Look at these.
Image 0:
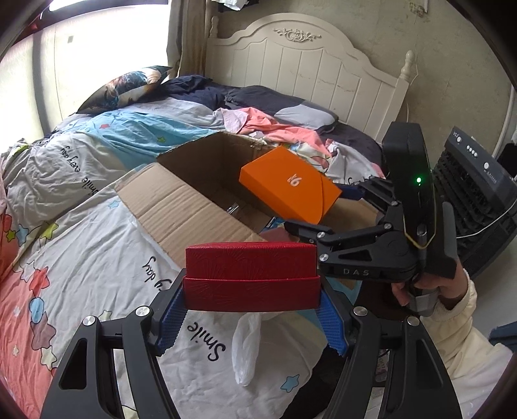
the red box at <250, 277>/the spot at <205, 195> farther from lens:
spot at <205, 195>
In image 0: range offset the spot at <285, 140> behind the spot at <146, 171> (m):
0.376
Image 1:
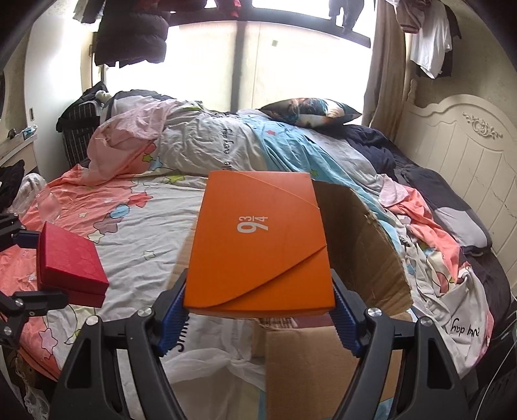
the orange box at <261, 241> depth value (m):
0.107
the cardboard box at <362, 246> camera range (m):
0.282
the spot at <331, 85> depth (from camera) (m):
1.106
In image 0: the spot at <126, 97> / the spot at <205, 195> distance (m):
0.602
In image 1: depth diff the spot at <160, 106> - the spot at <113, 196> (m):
0.101
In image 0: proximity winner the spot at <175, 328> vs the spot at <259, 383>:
spot at <175, 328>
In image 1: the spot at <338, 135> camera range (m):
0.740
